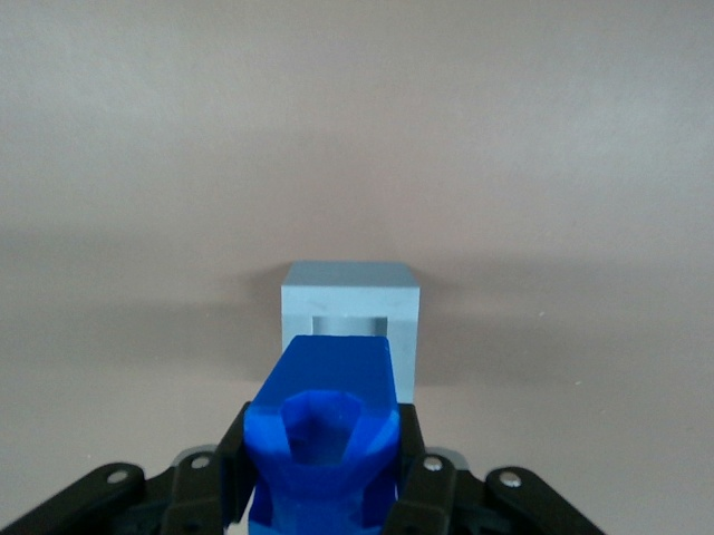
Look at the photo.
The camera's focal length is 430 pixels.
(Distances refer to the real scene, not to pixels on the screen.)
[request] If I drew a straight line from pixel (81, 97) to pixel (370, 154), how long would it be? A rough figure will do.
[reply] About 22 cm
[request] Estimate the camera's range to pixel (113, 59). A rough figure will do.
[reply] About 31 cm
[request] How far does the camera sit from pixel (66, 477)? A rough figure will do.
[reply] About 38 cm
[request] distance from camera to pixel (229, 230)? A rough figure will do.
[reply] About 34 cm
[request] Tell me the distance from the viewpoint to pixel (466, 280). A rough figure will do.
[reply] About 37 cm
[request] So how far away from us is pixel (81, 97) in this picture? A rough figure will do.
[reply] About 32 cm
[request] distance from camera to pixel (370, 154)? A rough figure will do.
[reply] About 34 cm
